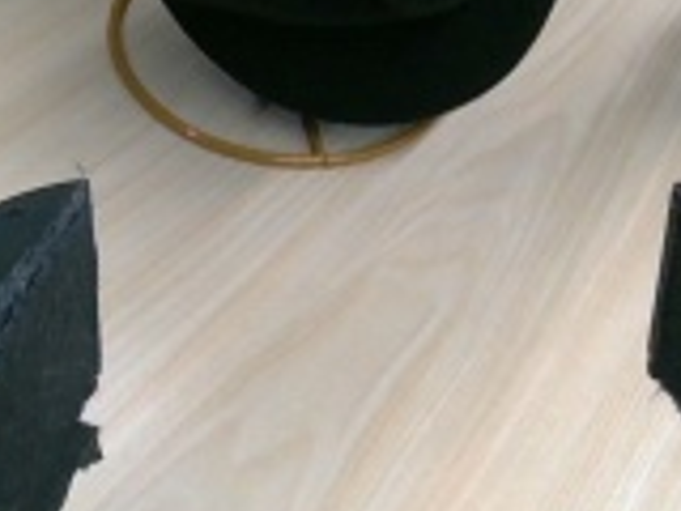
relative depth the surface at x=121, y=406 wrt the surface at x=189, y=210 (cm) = -5.1
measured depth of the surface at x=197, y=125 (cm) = 38.2
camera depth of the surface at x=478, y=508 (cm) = 30.7
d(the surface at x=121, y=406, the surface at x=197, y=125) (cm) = 13.0
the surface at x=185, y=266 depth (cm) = 34.2
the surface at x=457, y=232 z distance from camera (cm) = 37.2
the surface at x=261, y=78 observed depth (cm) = 34.5
